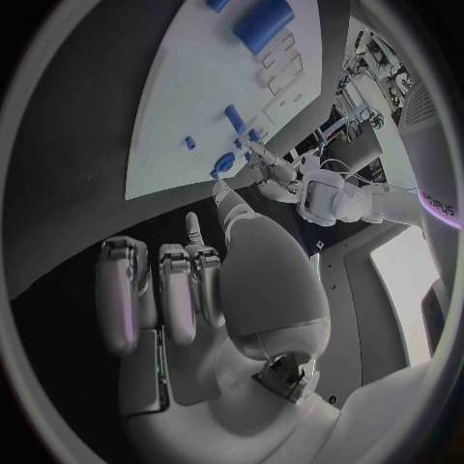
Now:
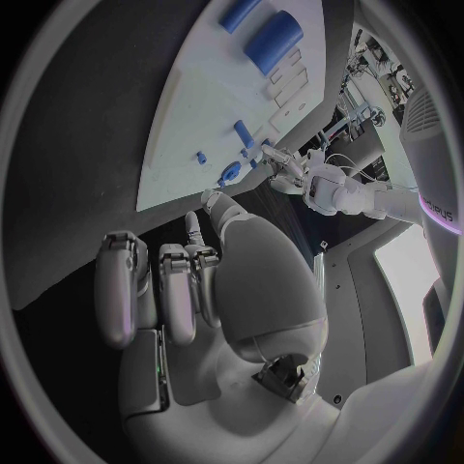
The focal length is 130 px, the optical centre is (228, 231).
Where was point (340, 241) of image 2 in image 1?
[337, 241]
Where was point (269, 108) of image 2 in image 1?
[263, 96]
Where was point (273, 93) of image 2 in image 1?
[266, 79]
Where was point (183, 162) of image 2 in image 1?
[171, 147]
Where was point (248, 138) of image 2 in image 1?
[241, 125]
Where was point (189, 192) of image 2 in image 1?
[181, 183]
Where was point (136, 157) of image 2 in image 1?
[124, 140]
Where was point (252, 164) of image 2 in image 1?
[247, 158]
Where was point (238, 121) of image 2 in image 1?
[229, 106]
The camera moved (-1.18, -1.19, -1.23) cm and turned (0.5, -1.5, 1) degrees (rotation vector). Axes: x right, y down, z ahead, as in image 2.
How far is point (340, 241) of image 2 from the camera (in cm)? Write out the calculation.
In image 1: (337, 241)
Lens distortion: too large to triangulate
Depth by eye ≈ 223.1 cm
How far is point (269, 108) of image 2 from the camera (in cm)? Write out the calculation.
In image 1: (263, 96)
Lens distortion: too large to triangulate
Depth by eye ≈ 20.0 cm
